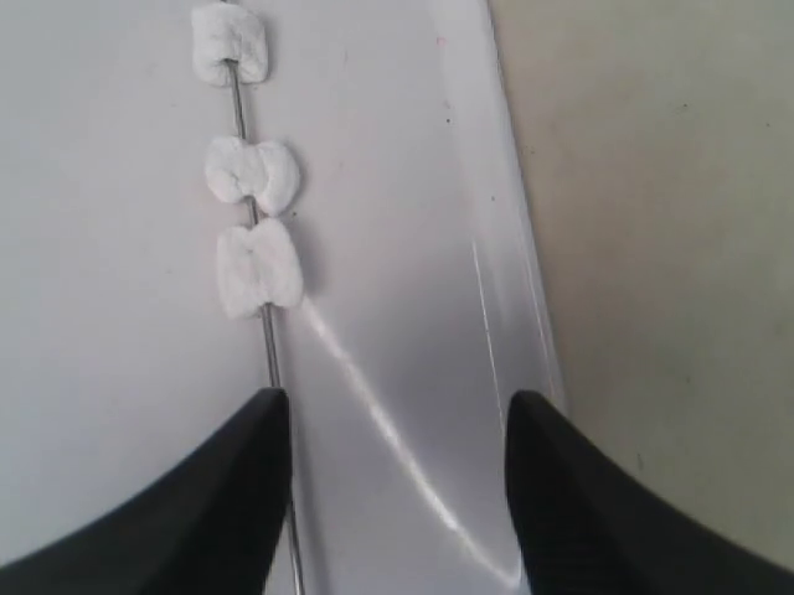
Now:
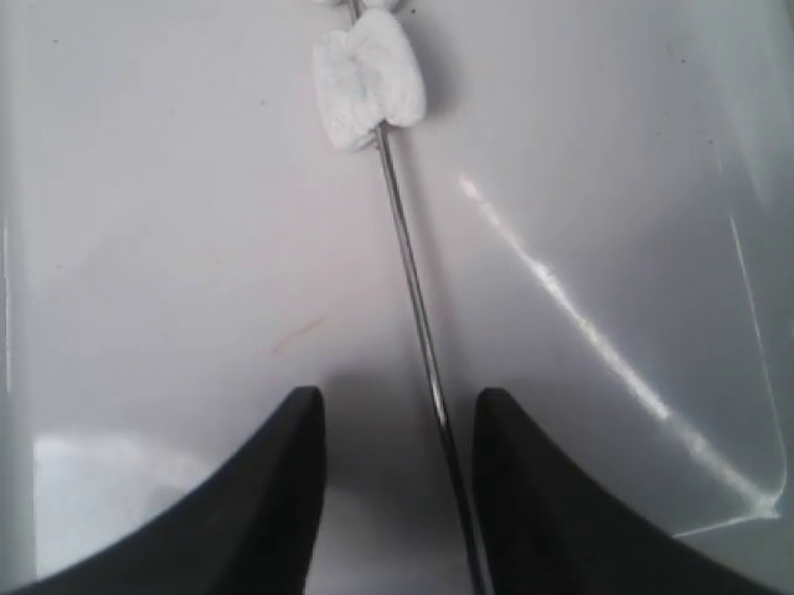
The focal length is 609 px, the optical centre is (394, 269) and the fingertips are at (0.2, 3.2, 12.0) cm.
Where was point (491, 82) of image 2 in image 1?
[348, 270]
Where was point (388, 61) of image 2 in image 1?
[278, 259]
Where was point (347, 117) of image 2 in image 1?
[242, 295]
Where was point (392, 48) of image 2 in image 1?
[282, 252]
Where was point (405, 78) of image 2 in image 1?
[289, 274]
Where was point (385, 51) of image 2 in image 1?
[276, 252]
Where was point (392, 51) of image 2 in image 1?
[281, 253]
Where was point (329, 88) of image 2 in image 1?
[229, 272]
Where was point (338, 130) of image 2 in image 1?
[233, 305]
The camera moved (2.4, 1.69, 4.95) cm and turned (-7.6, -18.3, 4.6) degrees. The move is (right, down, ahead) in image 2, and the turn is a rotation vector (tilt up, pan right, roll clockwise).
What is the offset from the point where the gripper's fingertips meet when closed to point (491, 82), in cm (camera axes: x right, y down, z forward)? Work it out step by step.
Match in image 1: (348, 270)
Lens distortion: small
With the camera's turn undone = (348, 270) rotated by (7.6, 18.3, -4.6) degrees = (543, 183)
Shift in y = 183 − 82 = 101 px
Pixels from centre = 183 − 269 = -86 px
Depth = (focal length × move down − pixels from centre × move ahead) ÷ shift = (609 × 1.69 − (-86) × 4.95) ÷ 101 = (1029.21 − (-425.7)) ÷ 101 = 1454.91 ÷ 101 = 14.4 cm
Right of the camera = (x − centre x) × depth ÷ focal length = (491 − 394) × 14.4 ÷ 609 = 2.3 cm
Down from the camera = (y − centre y) × depth ÷ focal length = (82 − 269) × 14.4 ÷ 609 = -4.4 cm
Offset = (right, down, depth) − fingertips = (2.3, -4.4, 14.4) − (0.2, 3.2, 12.0) = (2.1, -7.6, 2.4) cm
Would the fingertips close on that exact spot? no
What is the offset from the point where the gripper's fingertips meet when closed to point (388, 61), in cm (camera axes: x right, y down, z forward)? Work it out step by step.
Match in image 1: (278, 259)
Lens distortion: small
With the camera's turn undone = (278, 259) rotated by (7.6, 18.3, -4.6) degrees = (471, 179)
Shift in y = 179 − 61 = 118 px
Pixels from centre = 179 − 269 = -90 px
Depth = (focal length × move down − pixels from centre × move ahead) ÷ shift = (609 × 1.69 − (-90) × 4.95) ÷ 118 = (1029.21 − (-445.5)) ÷ 118 = 1474.71 ÷ 118 = 12.5 cm
Right of the camera = (x − centre x) × depth ÷ focal length = (388 − 394) × 12.5 ÷ 609 = -0.1 cm
Down from the camera = (y − centre y) × depth ÷ focal length = (61 − 269) × 12.5 ÷ 609 = -4.3 cm
Offset = (right, down, depth) − fingertips = (-0.1, -4.3, 12.5) − (0.2, 3.2, 12.0) = (-0.3, -7.5, 0.5) cm
Would the fingertips close on that exact spot? no
